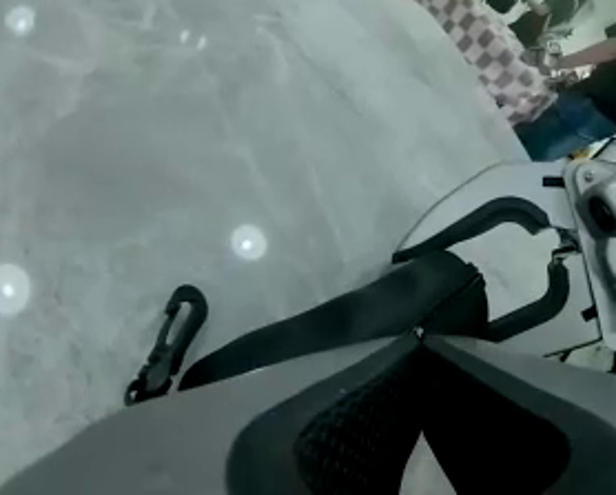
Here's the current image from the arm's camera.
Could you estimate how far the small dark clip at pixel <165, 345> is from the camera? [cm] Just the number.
14
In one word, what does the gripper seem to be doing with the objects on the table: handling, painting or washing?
Handling
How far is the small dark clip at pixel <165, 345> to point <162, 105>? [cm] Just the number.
12
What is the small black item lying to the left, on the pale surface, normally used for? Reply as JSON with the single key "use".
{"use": "clipping or fastening things together"}
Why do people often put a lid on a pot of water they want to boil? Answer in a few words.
To trap heat and boil faster
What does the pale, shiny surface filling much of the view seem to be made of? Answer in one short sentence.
It looks like polished stone, or something made to look like marble.
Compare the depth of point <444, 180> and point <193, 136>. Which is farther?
point <444, 180>
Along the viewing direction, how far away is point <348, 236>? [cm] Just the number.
22
